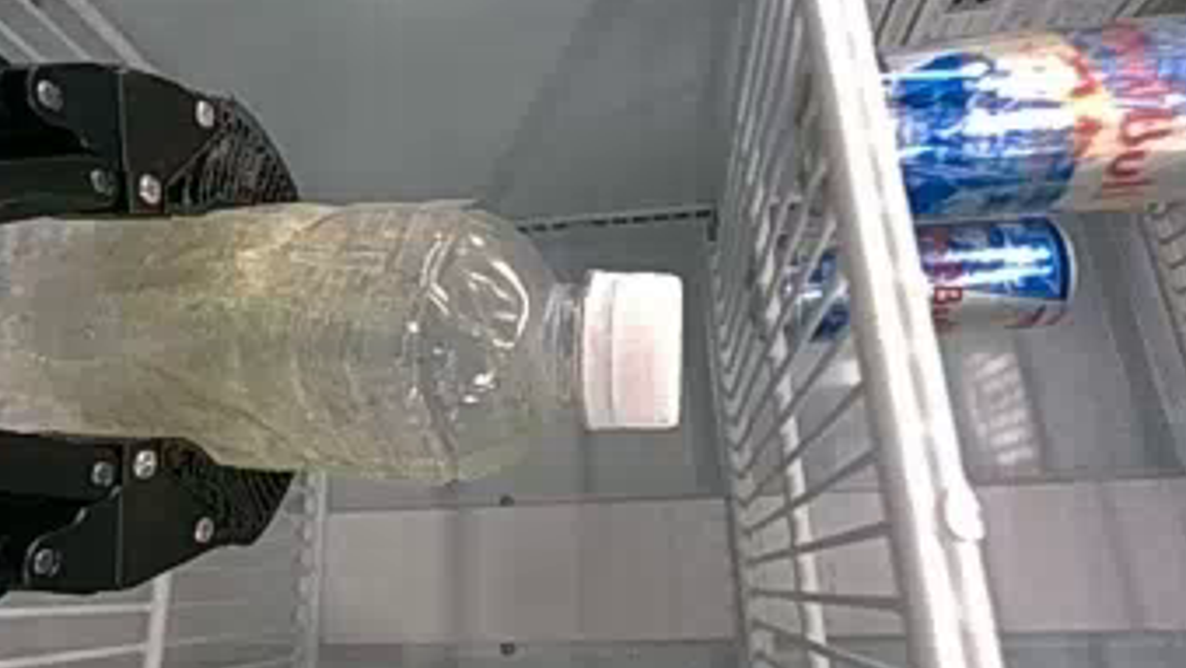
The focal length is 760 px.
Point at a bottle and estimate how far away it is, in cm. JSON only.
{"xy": [362, 340], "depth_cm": 13.4}
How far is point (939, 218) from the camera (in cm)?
22.8
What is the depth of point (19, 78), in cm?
11.3
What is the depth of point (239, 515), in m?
0.159
